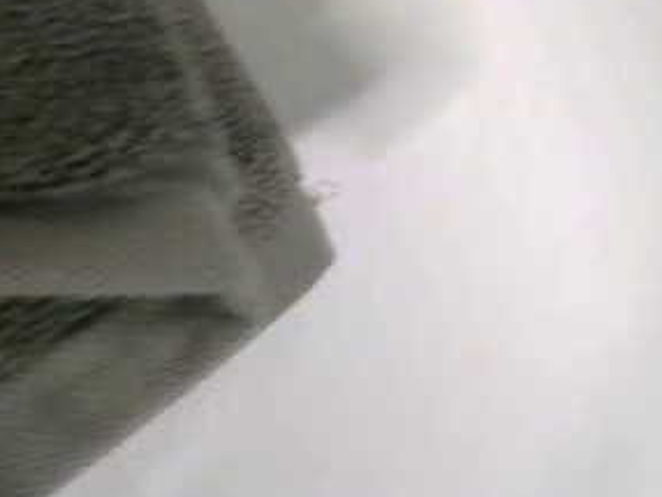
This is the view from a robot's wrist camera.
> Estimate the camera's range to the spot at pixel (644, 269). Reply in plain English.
About 32.3 cm.
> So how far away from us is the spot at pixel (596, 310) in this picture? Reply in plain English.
29.3 cm or so.
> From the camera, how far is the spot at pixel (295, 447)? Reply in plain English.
The spot at pixel (295, 447) sits about 19.6 cm away.
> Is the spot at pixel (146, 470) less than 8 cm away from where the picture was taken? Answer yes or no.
no
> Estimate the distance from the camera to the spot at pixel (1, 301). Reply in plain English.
15.4 cm from the camera.
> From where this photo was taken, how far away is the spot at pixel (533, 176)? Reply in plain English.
28.5 cm or so.
